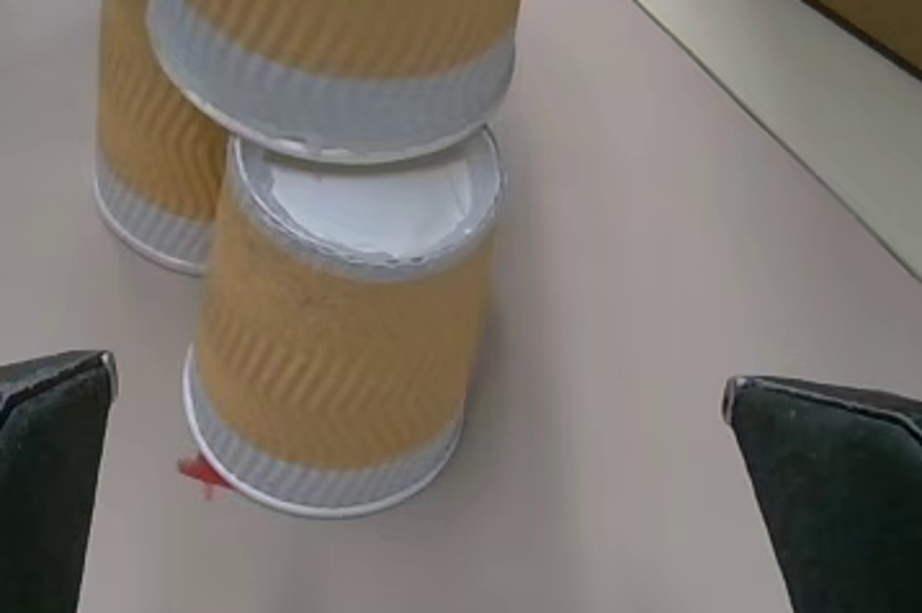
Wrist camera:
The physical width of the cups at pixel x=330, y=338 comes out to 5.7 cm.
